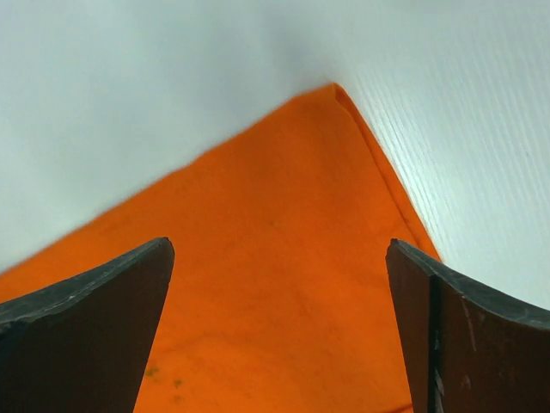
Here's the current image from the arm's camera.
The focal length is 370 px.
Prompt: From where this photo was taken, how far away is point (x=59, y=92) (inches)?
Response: 9 inches.

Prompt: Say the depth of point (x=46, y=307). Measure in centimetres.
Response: 8 centimetres.

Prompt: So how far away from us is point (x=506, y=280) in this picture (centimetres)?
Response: Approximately 23 centimetres.

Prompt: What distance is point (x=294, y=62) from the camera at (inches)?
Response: About 8 inches.

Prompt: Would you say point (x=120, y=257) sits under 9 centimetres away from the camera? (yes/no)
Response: no

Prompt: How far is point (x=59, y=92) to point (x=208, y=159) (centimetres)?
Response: It comes to 9 centimetres.

